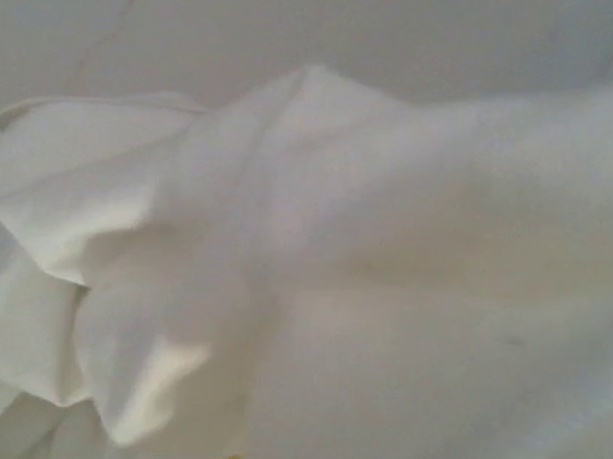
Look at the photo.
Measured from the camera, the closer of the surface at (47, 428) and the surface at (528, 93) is the surface at (47, 428).
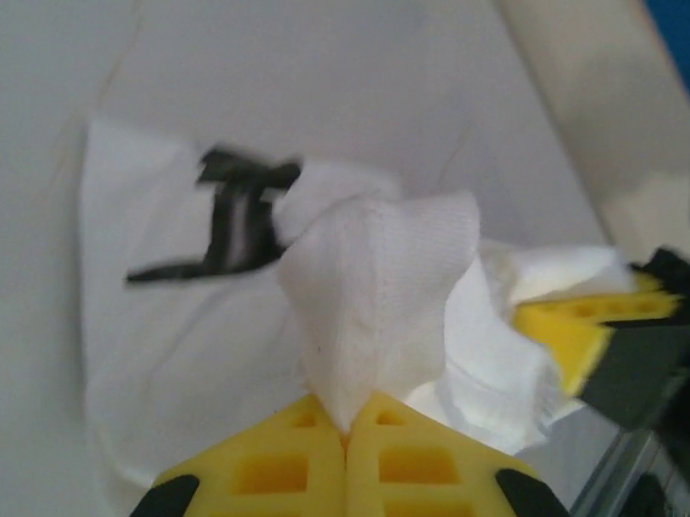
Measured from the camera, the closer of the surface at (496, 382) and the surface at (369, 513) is the surface at (369, 513).
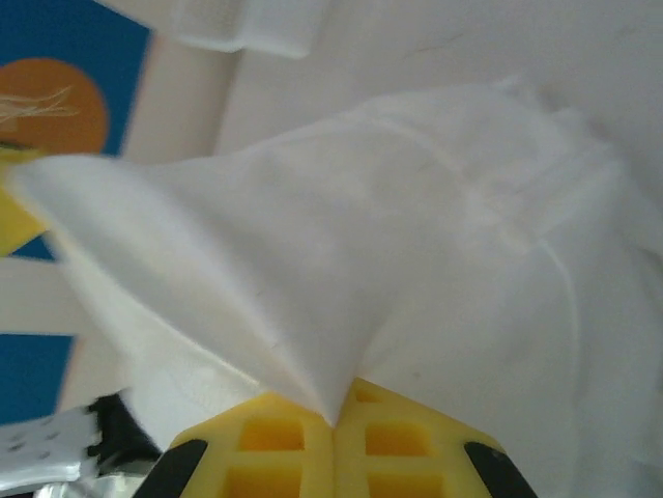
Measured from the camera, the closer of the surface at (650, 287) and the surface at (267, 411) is the surface at (267, 411).
